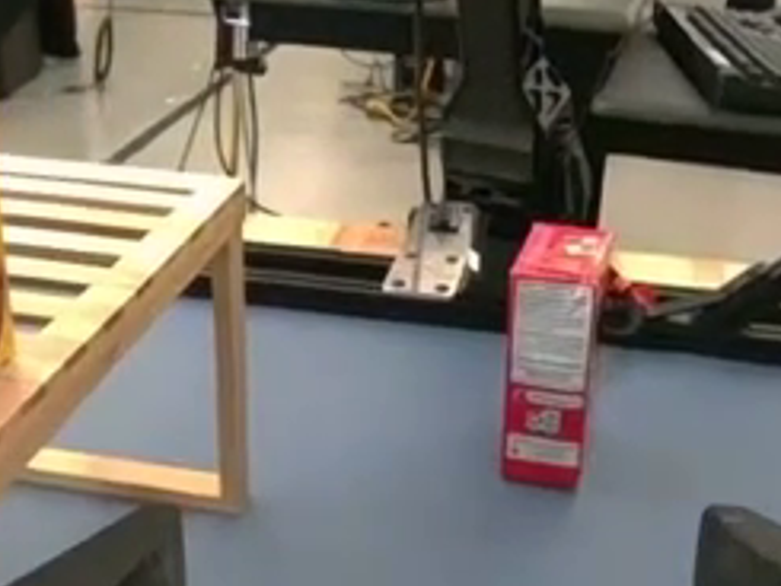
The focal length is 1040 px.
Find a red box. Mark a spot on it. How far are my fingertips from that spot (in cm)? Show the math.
Where the fingertips would meet: at (446, 550), depth ≈ 11.0 cm
Red box: at (565, 259), depth ≈ 50.1 cm
Forward = object depth − fingertip depth = 50.1 − 11.0 = 39.1 cm
Right of the fingertips ≈ 9.4 cm
Down from the fingertips ≈ -7.3 cm
Straight-line distance = √(forward² + right² + down²) = √(39.1² + 9.4² + (-7.3)²) = 40.9 cm
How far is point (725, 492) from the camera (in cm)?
54.4
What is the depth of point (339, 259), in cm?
76.8
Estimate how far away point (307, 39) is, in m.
1.11
